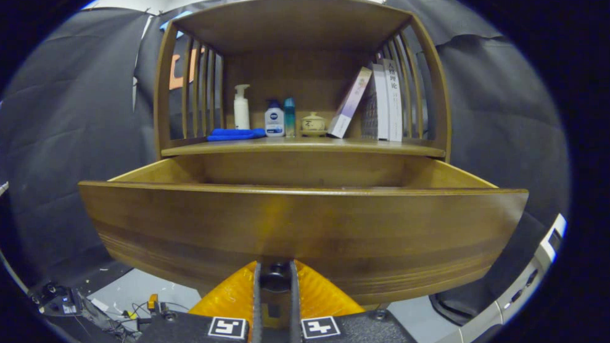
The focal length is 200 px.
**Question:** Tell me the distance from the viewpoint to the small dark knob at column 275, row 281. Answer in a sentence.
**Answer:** The depth is 114 mm.

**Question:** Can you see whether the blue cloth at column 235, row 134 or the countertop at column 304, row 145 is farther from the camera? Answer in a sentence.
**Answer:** My answer is the blue cloth.

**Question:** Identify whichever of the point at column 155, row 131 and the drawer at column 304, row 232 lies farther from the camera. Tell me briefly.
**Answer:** The point at column 155, row 131, by depth.

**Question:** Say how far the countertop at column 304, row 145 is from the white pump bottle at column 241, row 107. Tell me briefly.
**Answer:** Roughly 360 mm in a straight line.

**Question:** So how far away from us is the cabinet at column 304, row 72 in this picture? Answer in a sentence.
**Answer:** That's 599 mm.

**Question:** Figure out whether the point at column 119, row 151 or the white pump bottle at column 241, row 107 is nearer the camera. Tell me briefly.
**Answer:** Should be the white pump bottle at column 241, row 107.

